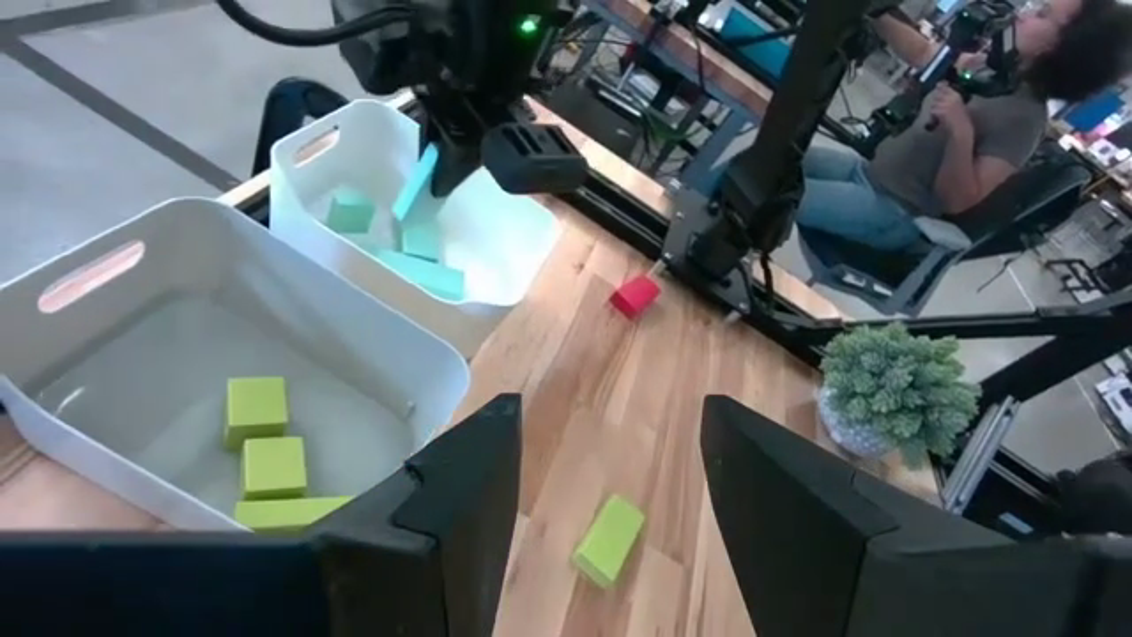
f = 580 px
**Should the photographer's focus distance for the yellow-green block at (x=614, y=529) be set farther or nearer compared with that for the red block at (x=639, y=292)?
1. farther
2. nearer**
2. nearer

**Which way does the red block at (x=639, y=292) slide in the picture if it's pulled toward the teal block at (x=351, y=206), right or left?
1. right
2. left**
2. left

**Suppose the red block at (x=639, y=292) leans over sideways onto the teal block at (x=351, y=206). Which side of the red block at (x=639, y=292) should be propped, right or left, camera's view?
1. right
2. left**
2. left

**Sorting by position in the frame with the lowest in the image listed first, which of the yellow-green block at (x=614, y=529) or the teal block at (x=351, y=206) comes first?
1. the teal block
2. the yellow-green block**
2. the yellow-green block

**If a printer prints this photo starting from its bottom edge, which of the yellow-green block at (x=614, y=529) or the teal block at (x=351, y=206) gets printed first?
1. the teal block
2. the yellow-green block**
2. the yellow-green block

